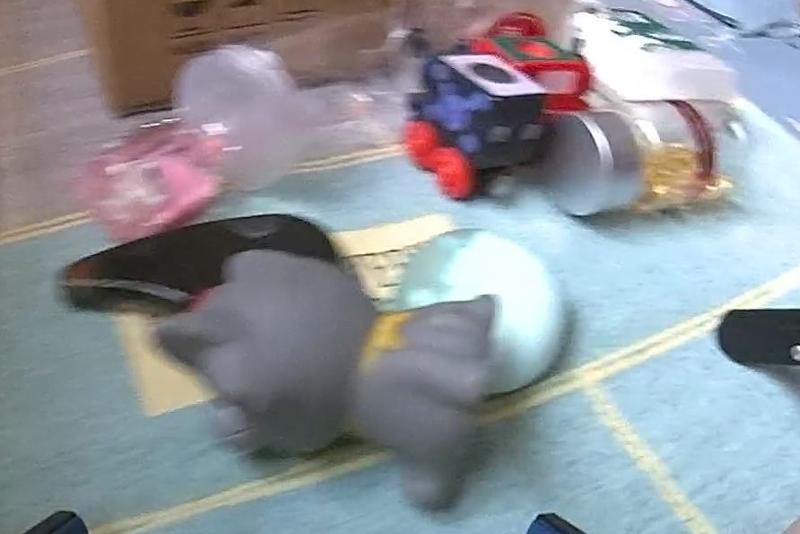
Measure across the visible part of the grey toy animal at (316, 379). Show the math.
Actual span ≈ 4.2 cm
Edge pixels: (297, 453), (345, 271)
Apparent span = √((345 - 297)² + (453 - 271)²) = 188 px
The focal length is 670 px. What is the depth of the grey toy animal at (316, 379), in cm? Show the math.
Distance from the camera = focal length × actual span / apparent span = 670 × 4.2 / 188 = 15.0 cm
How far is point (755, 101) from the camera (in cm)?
59.7
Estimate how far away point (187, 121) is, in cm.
22.6
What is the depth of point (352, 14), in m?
0.268
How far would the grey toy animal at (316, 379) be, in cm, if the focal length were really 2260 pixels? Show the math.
Distance from the camera = focal length × actual span / apparent span = 2260 × 4.2 / 188 = 50.5 cm
